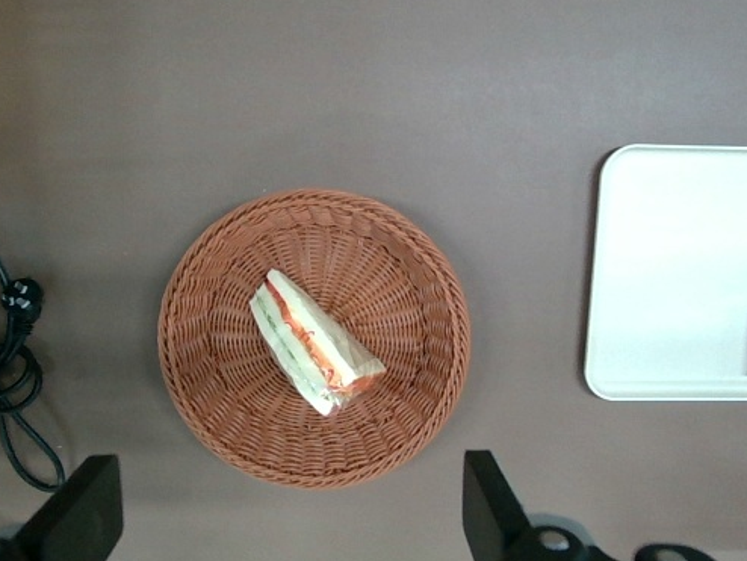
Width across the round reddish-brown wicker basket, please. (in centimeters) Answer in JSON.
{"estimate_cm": 29.1}

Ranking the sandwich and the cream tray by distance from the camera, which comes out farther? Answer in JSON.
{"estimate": "cream tray"}

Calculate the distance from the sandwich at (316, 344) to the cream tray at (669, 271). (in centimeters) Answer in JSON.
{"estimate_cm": 37.1}

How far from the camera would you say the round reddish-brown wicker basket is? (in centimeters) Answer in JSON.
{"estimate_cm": 57.9}

